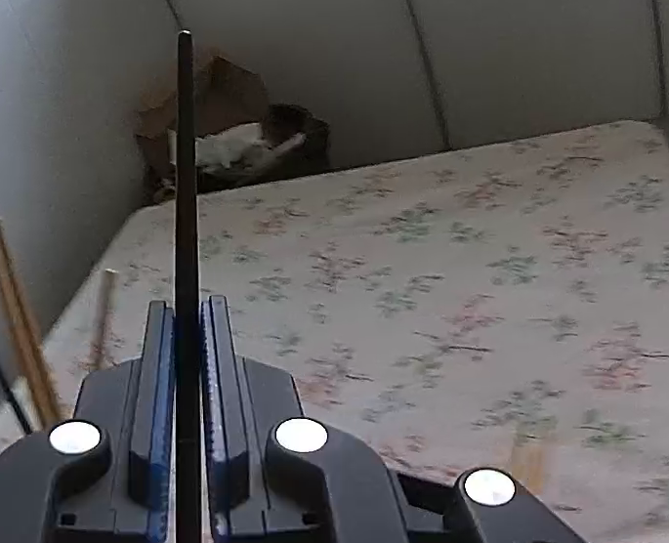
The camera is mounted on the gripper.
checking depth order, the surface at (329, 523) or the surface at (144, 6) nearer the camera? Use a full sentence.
Between the surface at (329, 523) and the surface at (144, 6), the one that comes first in depth is the surface at (329, 523).
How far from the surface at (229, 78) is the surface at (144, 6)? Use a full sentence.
As the crow flies, the surface at (144, 6) to the surface at (229, 78) is 20.5cm.
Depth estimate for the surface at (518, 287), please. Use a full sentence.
From the lens, the surface at (518, 287) is about 42.6cm away.
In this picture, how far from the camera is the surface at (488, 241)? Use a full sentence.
The camera depth at the surface at (488, 241) is 47.1cm.
